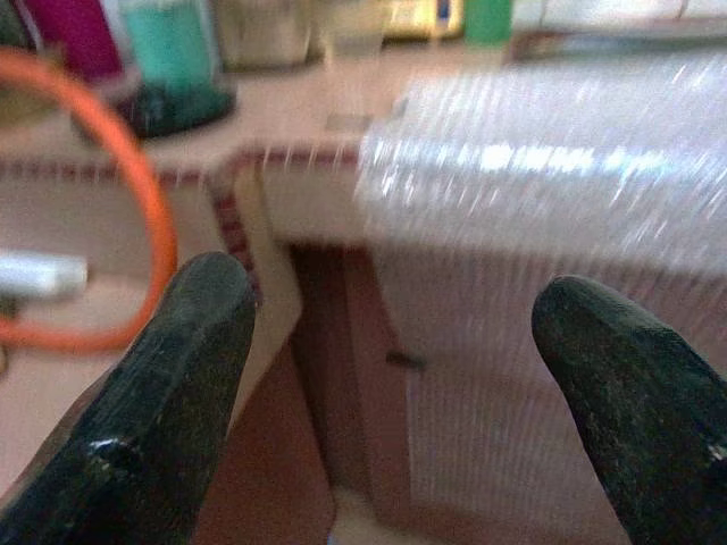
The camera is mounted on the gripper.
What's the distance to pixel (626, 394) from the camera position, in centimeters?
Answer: 7.2 cm
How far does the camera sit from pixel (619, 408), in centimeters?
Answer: 7.3 cm
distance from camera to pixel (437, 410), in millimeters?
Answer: 531 mm
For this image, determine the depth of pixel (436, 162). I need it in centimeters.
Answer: 29.0 cm
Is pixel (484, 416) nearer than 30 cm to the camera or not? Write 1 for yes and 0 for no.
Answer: 0
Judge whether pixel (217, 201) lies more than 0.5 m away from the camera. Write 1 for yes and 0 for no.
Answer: 0
